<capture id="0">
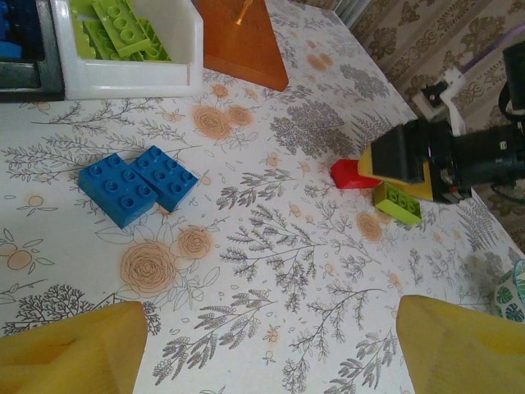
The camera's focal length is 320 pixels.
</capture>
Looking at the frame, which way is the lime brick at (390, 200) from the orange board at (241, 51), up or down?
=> Down.
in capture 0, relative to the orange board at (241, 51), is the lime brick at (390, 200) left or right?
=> Right.
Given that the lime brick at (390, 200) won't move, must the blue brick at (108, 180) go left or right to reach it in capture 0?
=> Right.
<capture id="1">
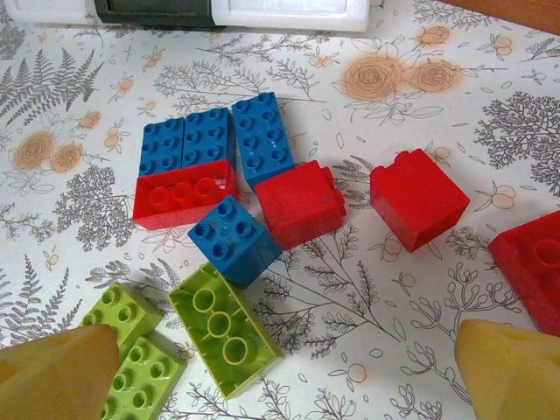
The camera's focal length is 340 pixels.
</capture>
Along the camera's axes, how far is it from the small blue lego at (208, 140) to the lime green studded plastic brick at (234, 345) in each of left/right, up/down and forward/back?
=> Right 2.5 centimeters / down 11.6 centimeters / back 5.8 centimeters.
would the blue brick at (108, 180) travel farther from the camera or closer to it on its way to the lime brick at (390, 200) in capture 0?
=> Farther.
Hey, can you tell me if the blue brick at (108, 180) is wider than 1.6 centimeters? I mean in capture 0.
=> Yes.
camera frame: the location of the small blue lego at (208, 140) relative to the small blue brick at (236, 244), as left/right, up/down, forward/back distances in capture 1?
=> Left 2.7 centimeters / up 6.4 centimeters / forward 5.8 centimeters.
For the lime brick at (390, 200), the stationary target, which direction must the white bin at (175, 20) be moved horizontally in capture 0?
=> Right.
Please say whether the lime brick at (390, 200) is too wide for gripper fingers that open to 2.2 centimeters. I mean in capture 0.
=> Yes.
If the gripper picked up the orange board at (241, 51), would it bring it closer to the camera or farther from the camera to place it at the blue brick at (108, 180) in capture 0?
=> Closer.
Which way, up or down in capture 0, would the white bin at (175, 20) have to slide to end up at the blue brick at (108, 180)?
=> Down.
